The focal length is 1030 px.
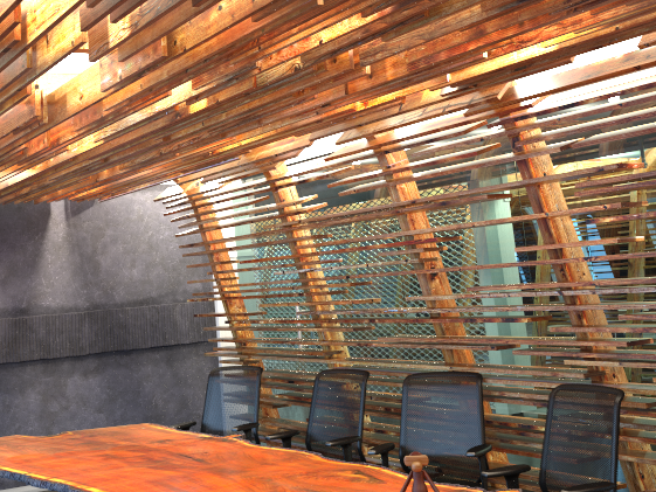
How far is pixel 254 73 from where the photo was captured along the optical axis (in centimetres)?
496

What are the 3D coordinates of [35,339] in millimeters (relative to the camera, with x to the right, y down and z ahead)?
(-3068, 975, 10942)

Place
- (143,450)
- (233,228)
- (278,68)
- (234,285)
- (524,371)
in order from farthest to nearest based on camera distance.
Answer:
(233,228), (234,285), (143,450), (524,371), (278,68)

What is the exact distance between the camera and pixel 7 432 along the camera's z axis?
424 inches

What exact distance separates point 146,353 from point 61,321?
1049 mm

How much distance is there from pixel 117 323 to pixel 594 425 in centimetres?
677

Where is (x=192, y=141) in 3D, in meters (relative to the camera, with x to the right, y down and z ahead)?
(-0.96, -0.73, 7.27)

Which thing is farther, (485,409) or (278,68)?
(485,409)

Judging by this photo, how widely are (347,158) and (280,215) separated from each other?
114 centimetres

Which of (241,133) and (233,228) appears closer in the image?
(241,133)

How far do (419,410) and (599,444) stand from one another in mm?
1641

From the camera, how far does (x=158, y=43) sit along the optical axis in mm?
4404

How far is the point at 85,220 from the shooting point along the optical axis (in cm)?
1132

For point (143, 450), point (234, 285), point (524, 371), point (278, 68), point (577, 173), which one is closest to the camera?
point (278, 68)

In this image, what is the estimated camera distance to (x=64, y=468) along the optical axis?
704 centimetres

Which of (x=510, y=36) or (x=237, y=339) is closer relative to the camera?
(x=510, y=36)

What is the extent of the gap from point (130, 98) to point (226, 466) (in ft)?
8.24

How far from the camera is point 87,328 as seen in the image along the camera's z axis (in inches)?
443

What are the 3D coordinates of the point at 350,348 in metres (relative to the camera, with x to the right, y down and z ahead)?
(0.20, 0.96, 10.22)

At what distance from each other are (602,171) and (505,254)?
2634 millimetres

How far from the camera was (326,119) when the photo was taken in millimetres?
6751

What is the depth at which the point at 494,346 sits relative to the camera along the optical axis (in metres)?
6.90

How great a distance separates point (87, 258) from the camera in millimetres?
11305
